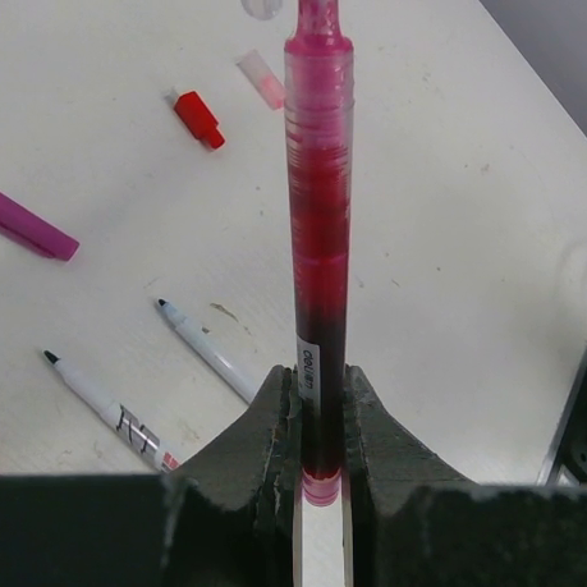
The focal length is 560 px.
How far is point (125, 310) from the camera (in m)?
0.269
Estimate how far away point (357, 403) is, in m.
0.113
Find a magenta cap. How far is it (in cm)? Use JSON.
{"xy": [31, 225], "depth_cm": 24.9}
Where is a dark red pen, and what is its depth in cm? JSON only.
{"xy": [320, 230], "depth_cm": 8.5}
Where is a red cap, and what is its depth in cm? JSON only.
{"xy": [198, 118], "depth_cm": 32.1}
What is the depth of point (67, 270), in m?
0.260
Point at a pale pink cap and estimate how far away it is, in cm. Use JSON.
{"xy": [262, 78], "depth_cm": 37.2}
